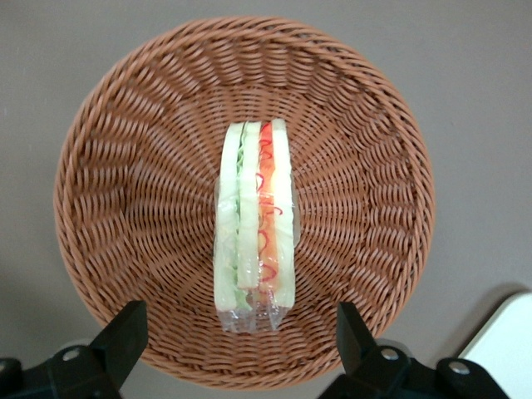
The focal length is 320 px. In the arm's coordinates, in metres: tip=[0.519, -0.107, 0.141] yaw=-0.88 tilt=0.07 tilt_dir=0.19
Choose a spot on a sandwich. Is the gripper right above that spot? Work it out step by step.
Sandwich: at (253, 225)
Going straight down, the gripper lands at: (245, 293)
Gap right in the image ~ 0.005 m
Gap up in the image ~ 0.035 m
Image right, in the arm's axes = (cos(yaw), sin(yaw)) = (cos(-0.88), sin(-0.88)) = (0.637, -0.771)
Image up, in the arm's axes = (-sin(yaw), cos(yaw)) = (0.771, 0.637)
Move = gap right * image right + gap up * image up = 0.005 * (0.637, -0.771) + 0.035 * (0.771, 0.637) = (0.030, 0.018) m
Goal = tip + move = (0.519, -0.107) + (0.030, 0.018) = (0.549, -0.089) m
Distance to move = sqrt(0.030**2 + 0.018**2) = 0.035 m
Lined up (within 0.02 m)? 0.035 >= 0.02, so no
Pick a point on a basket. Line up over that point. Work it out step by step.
Basket: at (125, 166)
Going straight down, the gripper lands at: (245, 293)
Gap right in the image ~ -0.107 m
Gap up in the image ~ 0.073 m
Image right, in the arm's axes = (cos(yaw), sin(yaw)) = (cos(-0.88), sin(-0.88)) = (0.637, -0.771)
Image up, in the arm's axes = (-sin(yaw), cos(yaw)) = (0.771, 0.637)
Move = gap right * image right + gap up * image up = -0.107 * (0.637, -0.771) + 0.073 * (0.771, 0.637) = (-0.012, 0.129) m
Goal = tip + move = (0.519, -0.107) + (-0.012, 0.129) = (0.507, 0.022) m
Distance to move = sqrt((-0.012)**2 + 0.129**2) = 0.130 m
Already lined up (within 0.02 m)? 0.130 >= 0.02, so no
